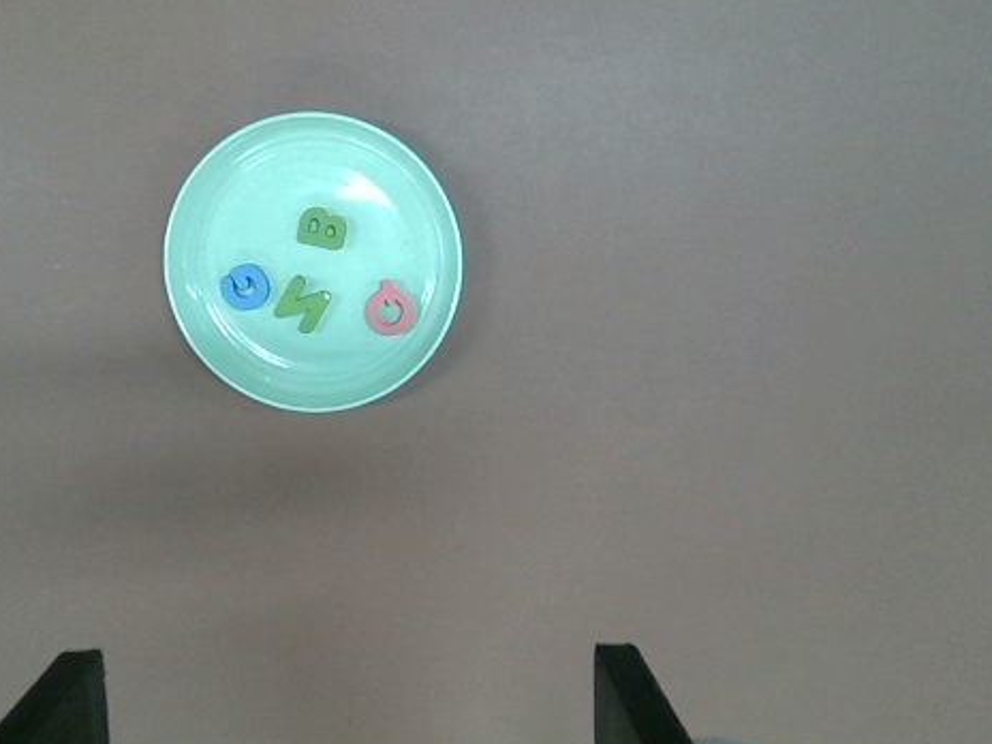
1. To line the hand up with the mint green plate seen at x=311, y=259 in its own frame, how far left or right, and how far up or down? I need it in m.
Left 0.050 metres / up 0.081 metres.
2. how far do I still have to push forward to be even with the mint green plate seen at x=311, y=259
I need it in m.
Around 0.419 metres.
